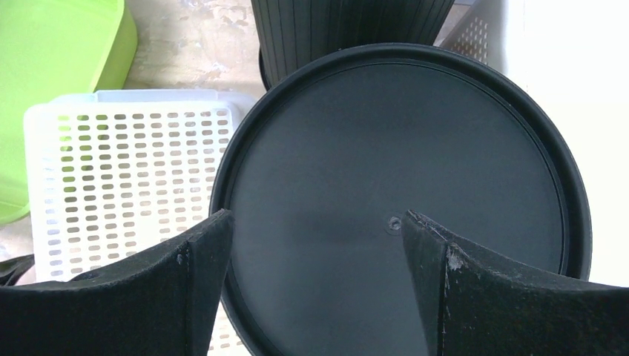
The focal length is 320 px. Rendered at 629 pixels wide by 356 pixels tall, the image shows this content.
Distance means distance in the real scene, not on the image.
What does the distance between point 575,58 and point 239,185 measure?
30.2 cm

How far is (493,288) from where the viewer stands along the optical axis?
7.1 centimetres

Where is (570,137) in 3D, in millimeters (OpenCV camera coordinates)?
(211, -38, 267)

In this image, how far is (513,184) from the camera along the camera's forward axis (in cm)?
21.0

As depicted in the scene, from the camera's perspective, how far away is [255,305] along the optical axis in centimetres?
19.8

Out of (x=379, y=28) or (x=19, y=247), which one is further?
(x=19, y=247)

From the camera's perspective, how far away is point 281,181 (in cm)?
20.9

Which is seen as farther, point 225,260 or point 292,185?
point 292,185

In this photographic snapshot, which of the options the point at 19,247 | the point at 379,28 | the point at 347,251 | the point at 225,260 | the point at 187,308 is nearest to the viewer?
the point at 187,308

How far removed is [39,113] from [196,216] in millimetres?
174

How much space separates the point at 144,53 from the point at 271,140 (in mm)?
393

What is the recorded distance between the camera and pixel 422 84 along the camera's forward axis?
8.52 inches

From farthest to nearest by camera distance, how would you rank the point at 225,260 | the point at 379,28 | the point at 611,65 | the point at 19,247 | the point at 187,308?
the point at 19,247
the point at 611,65
the point at 379,28
the point at 225,260
the point at 187,308

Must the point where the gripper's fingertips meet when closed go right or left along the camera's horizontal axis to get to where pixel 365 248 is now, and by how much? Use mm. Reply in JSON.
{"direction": "right", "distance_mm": 30}

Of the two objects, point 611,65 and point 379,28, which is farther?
point 611,65

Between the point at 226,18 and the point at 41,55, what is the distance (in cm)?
28.5

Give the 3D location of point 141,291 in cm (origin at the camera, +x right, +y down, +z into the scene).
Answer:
(-4.1, 2.5, 7.2)

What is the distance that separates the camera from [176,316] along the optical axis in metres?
0.090

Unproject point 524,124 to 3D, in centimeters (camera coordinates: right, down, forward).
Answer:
(13.6, -3.8, 21.2)

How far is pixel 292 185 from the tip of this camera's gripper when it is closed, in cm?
6.3

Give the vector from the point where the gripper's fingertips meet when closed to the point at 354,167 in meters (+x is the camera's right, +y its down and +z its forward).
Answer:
(0.024, -0.025, 0.061)

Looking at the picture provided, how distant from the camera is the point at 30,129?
29.7 cm

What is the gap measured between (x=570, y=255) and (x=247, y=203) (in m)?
0.210

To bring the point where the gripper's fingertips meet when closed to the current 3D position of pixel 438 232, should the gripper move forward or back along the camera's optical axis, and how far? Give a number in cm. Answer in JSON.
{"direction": "back", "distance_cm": 3.8}

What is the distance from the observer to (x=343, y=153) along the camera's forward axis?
0.695 ft

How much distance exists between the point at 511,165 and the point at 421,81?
0.269 feet

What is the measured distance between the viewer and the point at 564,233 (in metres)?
0.206
